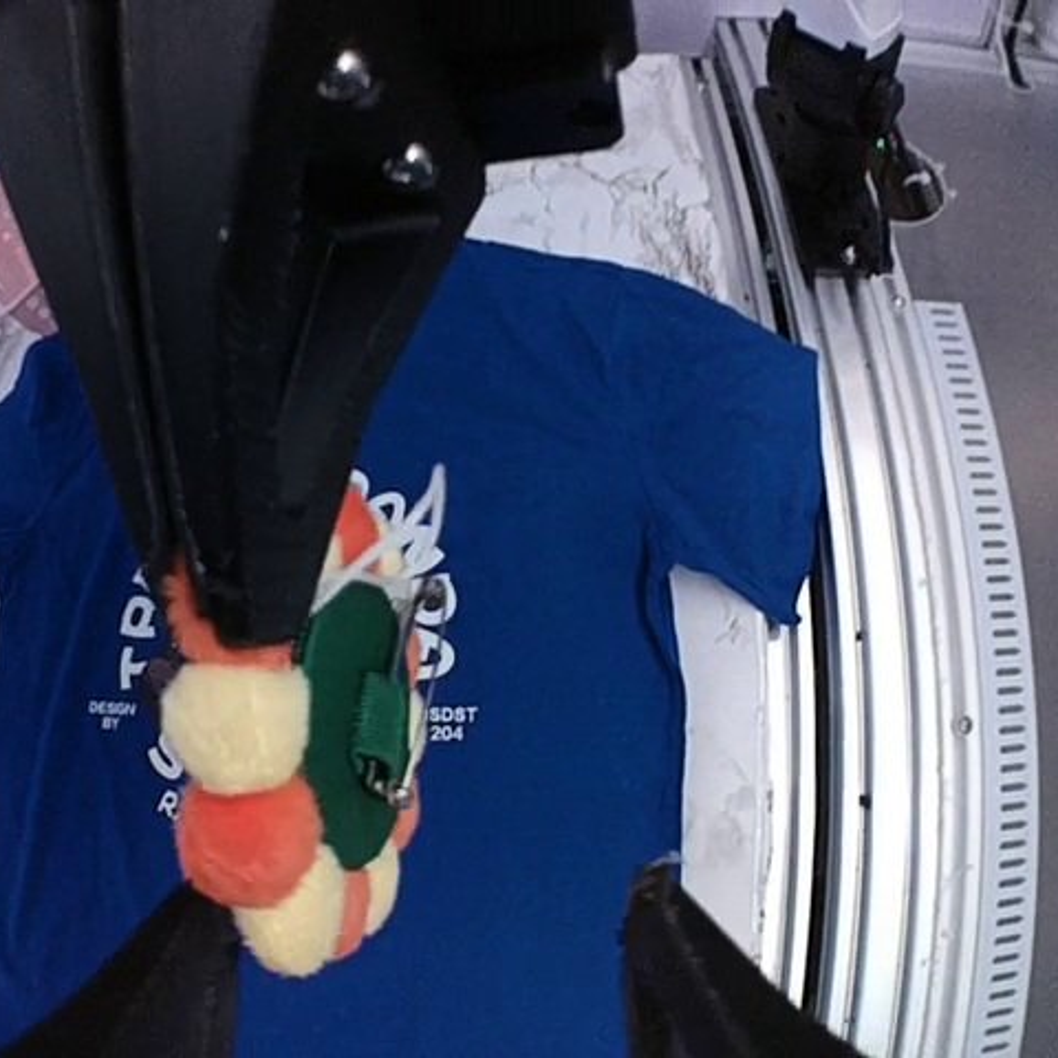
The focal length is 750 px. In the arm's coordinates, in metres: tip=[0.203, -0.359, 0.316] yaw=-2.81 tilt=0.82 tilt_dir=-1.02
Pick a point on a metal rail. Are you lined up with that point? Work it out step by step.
Metal rail: pixel (918, 664)
Spot straight below the gripper: (555, 818)
Offset right in the picture ≈ 0.209 m
Offset up in the picture ≈ 0.067 m
Picture right, in the arm's axes = (cos(yaw), sin(yaw)) = (cos(-2.81), sin(-2.81)) = (-0.946, -0.326)
Picture up, in the arm's axes = (-sin(yaw), cos(yaw)) = (0.326, -0.946)
Move = offset right × picture right + offset up × picture up = 0.209 × (-0.946, -0.326) + 0.067 × (0.326, -0.946) = (-0.176, -0.132) m
New position = tip + move = (0.203, -0.359) + (-0.176, -0.132) = (0.027, -0.491) m
Length of the move = √((-0.176)² + (-0.132)²) = 0.220 m
Lined up (within 0.02 m)? 0.220 ≥ 0.02, so no
